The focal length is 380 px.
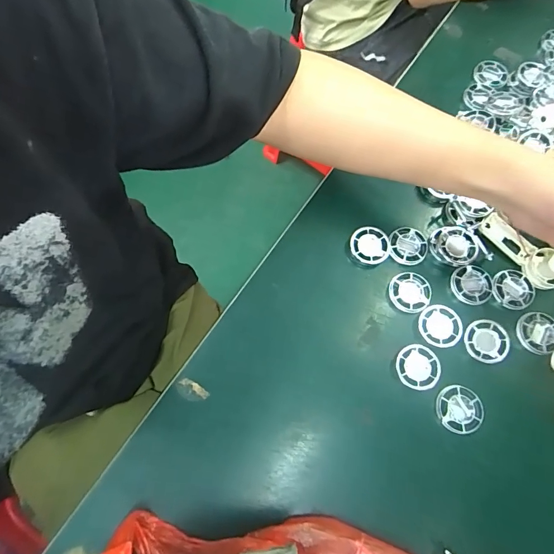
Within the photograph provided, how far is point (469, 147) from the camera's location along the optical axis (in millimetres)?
288

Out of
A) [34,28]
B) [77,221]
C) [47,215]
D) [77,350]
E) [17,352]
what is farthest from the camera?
[77,350]

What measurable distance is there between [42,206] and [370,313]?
0.283 metres

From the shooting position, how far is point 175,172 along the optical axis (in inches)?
51.52

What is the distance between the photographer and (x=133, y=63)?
217 millimetres

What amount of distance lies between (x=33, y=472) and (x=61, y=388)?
0.342 feet

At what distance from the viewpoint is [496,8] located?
0.513 metres

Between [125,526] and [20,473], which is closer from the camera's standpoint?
[125,526]

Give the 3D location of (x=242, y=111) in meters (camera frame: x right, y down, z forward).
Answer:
(-0.027, -0.128, 0.294)

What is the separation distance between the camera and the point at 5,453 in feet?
1.125

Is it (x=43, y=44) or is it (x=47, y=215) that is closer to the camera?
(x=43, y=44)

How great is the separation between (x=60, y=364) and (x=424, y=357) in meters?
0.351

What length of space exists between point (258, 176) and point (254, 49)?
3.435 feet

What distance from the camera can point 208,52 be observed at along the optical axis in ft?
0.820

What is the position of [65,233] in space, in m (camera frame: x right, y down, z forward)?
(-0.159, -0.033, 0.285)

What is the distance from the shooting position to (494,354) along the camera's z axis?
342mm

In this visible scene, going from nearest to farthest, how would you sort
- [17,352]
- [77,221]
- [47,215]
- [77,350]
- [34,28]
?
[34,28]
[47,215]
[77,221]
[17,352]
[77,350]

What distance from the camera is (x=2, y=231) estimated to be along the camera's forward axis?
24.7 cm

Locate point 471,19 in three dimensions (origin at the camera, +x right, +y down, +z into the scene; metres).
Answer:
(0.261, -0.345, 0.506)

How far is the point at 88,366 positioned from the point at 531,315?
1.439 feet

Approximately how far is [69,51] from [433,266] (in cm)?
35.4

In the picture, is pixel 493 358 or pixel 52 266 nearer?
pixel 52 266

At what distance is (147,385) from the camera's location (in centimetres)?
47.7
